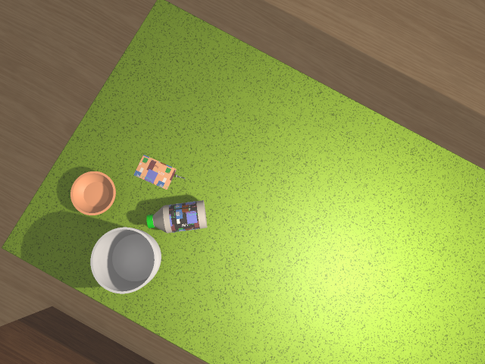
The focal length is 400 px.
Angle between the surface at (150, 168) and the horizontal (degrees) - 0 deg
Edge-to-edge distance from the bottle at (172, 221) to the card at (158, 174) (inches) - 1.8 inches
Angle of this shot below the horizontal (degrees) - 82 deg
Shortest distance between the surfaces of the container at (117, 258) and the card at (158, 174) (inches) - 4.3 inches
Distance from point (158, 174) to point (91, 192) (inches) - 6.2 inches
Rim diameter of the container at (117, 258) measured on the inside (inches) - 4.8 inches
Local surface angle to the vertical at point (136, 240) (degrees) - 90 deg
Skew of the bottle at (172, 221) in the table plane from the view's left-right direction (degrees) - 8 deg
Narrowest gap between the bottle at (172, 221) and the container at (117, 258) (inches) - 0.4 inches
